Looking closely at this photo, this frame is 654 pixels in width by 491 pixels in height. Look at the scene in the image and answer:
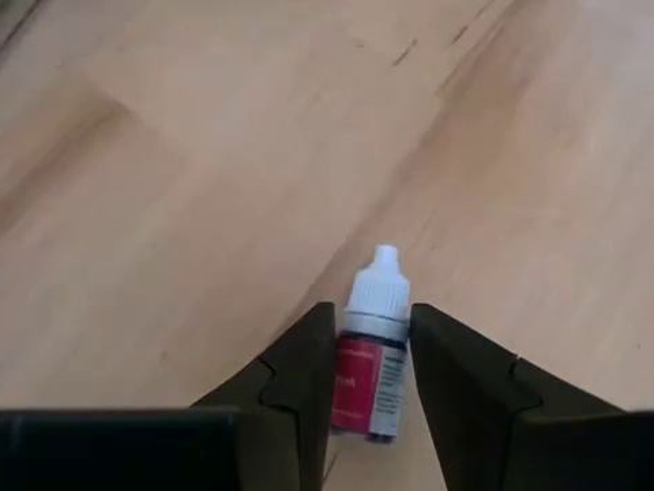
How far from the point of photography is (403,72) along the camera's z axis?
143 mm

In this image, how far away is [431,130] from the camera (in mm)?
140

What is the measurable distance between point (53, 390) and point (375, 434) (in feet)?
0.26

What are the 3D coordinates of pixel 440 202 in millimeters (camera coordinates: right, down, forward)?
(35, -13, 135)

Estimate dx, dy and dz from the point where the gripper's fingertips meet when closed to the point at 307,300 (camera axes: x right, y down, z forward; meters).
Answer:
(-0.017, -0.005, 0.012)

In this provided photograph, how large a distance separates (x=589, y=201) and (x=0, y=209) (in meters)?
0.17

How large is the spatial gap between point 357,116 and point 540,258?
72 millimetres

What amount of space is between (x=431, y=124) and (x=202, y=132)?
2.77 inches

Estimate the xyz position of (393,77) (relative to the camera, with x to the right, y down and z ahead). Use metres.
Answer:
(0.021, -0.054, 0.142)

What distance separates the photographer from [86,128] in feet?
0.40

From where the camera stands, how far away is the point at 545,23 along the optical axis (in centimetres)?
15.7

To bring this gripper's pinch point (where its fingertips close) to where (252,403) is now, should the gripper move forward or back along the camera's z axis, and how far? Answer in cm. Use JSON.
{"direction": "back", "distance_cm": 4.8}

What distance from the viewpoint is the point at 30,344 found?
0.11 m

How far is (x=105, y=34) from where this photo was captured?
12.9cm

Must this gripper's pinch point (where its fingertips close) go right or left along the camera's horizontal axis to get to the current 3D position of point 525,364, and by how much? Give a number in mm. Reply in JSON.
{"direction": "right", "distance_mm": 20}

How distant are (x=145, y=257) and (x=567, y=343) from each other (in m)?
0.12

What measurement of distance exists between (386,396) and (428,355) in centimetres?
1.6

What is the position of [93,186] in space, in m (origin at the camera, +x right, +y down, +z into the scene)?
(-0.063, -0.016, 0.119)

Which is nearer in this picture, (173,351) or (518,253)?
(173,351)

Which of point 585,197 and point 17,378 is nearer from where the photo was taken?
point 17,378

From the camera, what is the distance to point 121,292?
114mm

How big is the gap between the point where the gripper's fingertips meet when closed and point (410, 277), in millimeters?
25

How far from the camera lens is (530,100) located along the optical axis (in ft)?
0.49

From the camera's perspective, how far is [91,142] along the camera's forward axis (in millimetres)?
121

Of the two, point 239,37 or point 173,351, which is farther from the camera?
point 239,37
